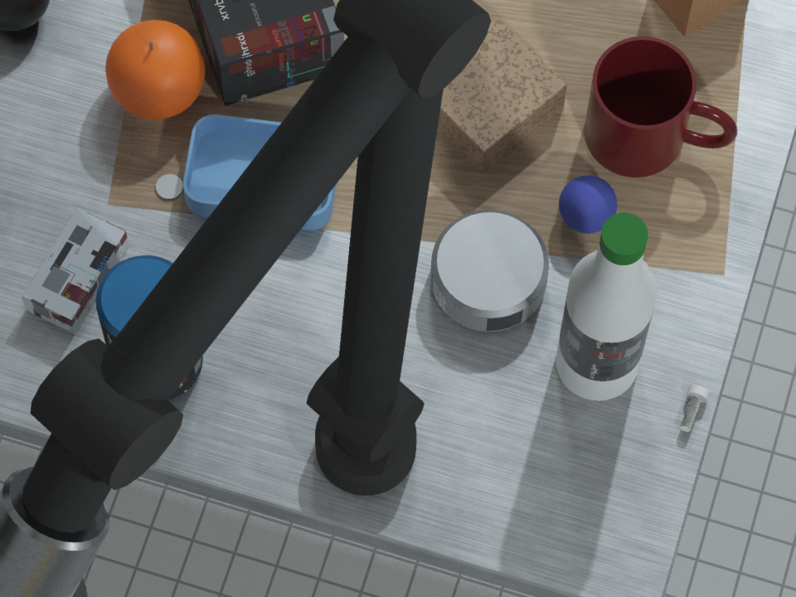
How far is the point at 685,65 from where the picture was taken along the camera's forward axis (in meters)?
1.92

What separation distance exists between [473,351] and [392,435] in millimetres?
150

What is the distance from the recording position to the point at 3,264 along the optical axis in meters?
1.94

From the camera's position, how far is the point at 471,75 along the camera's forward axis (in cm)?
195.5

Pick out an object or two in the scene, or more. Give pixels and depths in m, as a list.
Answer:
- coin (169,186): 1.960 m
- can (489,270): 1.900 m

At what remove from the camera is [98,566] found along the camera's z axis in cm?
259.8

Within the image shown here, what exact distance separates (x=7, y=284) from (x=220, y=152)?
186 millimetres

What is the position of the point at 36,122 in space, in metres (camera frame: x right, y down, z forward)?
(-0.271, -0.132, 1.982)

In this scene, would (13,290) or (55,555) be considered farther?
(13,290)

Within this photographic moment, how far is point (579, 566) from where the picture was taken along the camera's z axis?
1.85m

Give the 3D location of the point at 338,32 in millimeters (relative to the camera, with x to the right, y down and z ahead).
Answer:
(-44, -195, 1940)

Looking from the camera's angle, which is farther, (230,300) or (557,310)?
(557,310)

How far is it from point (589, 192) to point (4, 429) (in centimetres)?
45.5

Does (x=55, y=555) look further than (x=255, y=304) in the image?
No

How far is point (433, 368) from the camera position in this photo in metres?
1.91

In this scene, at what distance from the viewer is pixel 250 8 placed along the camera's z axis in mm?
1943

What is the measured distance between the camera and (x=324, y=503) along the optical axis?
1.87 metres

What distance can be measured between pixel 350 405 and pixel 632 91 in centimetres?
38.7
